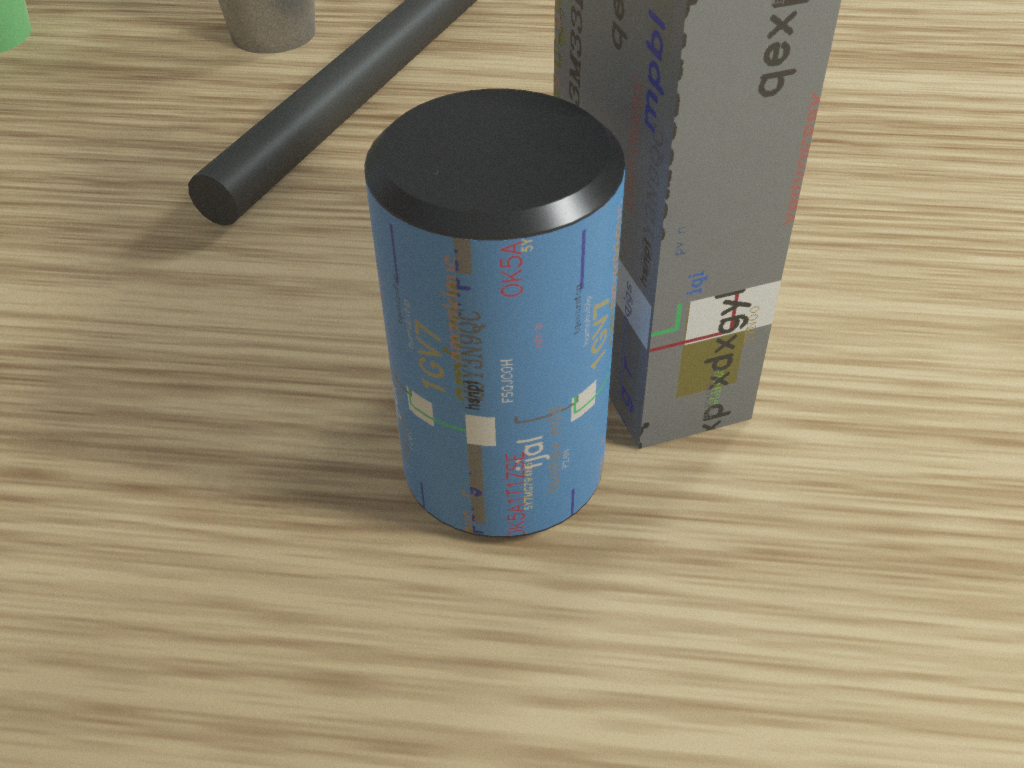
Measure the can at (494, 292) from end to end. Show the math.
True size ≈ 13.2 cm
Edge pixels: (494, 89), (494, 537)
Apparent size = 537 - 89 = 448 px
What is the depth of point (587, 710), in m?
0.281
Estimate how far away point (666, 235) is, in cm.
28.6
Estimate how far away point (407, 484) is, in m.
0.339
